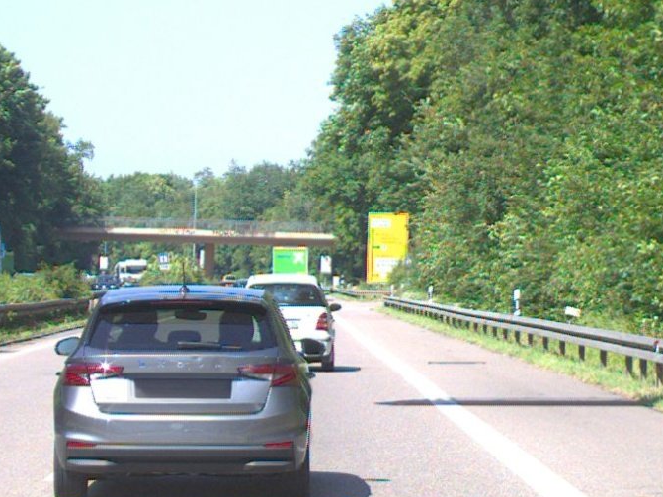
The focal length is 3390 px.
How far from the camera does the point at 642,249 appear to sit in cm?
6282

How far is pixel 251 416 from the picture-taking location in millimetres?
20895

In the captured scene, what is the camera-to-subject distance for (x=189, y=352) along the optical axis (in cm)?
2088

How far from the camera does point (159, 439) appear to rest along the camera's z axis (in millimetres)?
20807

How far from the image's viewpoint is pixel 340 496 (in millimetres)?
22838

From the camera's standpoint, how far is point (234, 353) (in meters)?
20.9

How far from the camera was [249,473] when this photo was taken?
20930mm

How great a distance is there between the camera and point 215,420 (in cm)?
2088
